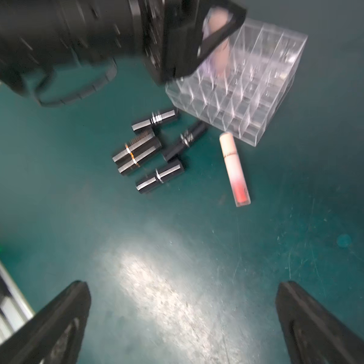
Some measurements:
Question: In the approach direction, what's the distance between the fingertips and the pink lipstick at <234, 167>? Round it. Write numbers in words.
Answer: seven inches

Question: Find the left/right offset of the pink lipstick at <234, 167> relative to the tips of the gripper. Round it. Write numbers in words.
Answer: three inches right

